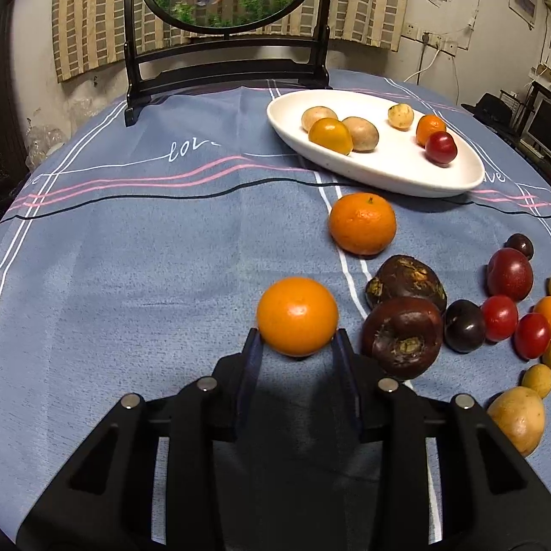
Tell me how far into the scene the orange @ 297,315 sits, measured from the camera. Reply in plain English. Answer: From the viewpoint of this photo, the orange @ 297,315 is 4.1 in away.
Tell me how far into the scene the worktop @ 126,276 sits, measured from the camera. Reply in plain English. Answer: From the viewpoint of this photo, the worktop @ 126,276 is 5.5 in away.
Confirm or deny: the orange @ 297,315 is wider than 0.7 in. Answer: yes
